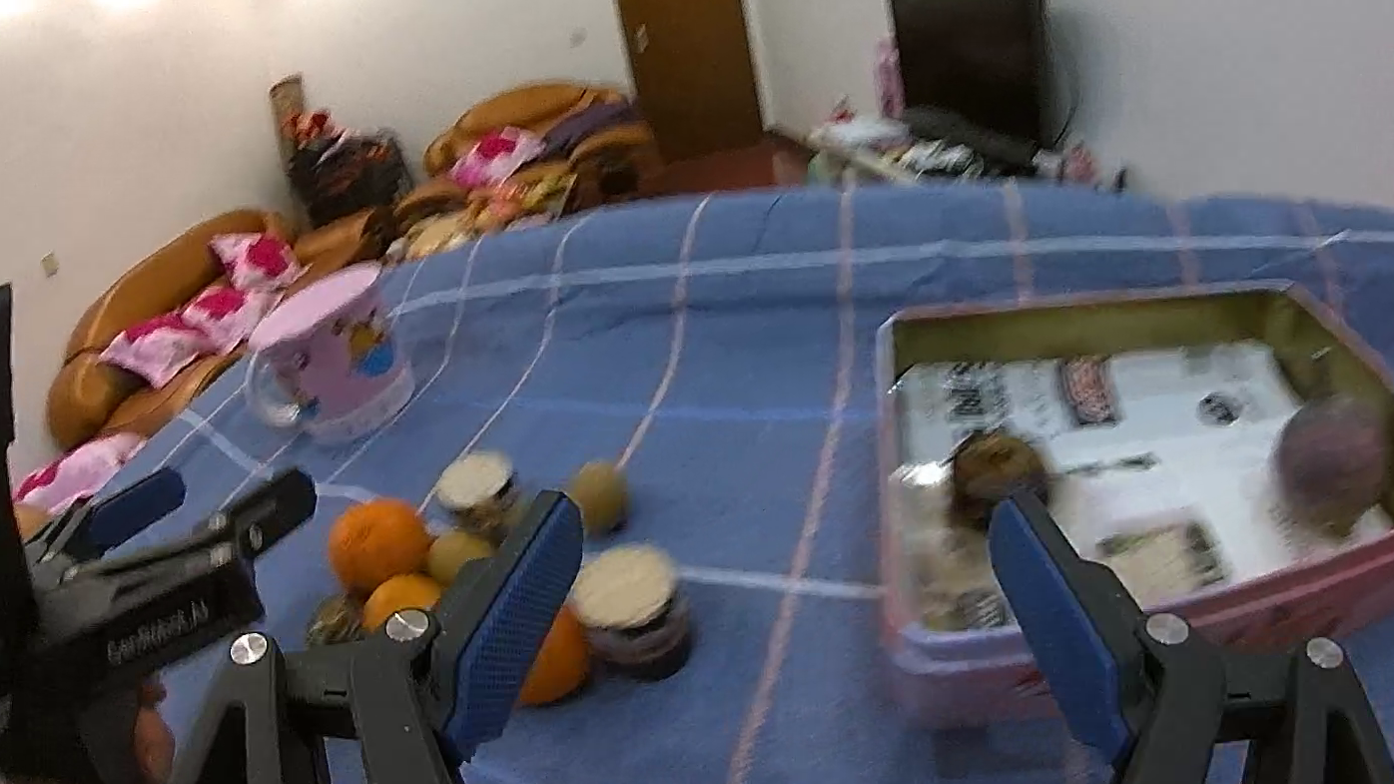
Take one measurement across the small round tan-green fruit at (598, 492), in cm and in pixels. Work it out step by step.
True size ≈ 2.7 cm
Edge pixels: (585, 464), (616, 528)
Apparent size = sqrt((616 - 585)^2 + (528 - 464)^2) = 71 px
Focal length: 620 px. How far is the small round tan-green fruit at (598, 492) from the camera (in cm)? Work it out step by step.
Distance from the camera = focal length * true size / apparent size = 620 * 2.7 / 71 = 23.6 cm
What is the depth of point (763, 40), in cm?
410.1
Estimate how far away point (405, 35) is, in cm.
330.2
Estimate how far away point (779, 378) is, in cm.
29.5
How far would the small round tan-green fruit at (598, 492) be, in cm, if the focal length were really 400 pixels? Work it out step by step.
Distance from the camera = focal length * true size / apparent size = 400 * 2.7 / 71 = 15.2 cm
